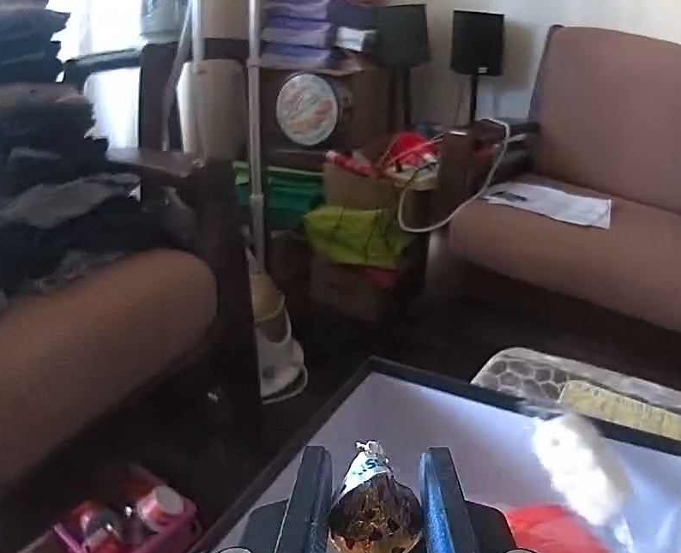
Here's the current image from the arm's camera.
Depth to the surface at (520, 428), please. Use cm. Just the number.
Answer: 37.2
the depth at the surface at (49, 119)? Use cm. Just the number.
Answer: 76.3
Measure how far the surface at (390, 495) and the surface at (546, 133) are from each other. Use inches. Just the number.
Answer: 64.6
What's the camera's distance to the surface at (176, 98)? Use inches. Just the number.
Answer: 41.3
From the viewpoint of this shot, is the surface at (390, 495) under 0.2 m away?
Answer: Yes
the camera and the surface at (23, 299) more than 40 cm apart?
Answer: Yes
